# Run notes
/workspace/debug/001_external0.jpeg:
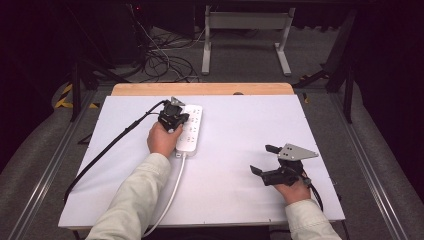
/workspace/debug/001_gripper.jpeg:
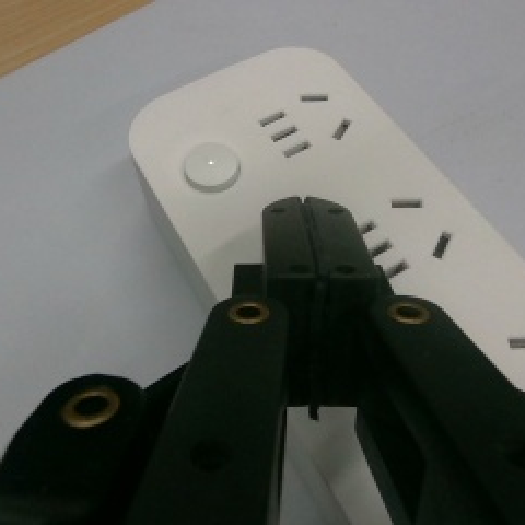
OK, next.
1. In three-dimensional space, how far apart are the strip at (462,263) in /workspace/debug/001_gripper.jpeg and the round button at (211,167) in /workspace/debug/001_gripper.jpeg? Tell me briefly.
Around 2.6 in.
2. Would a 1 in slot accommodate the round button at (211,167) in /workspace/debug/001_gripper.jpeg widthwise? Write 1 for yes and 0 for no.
1
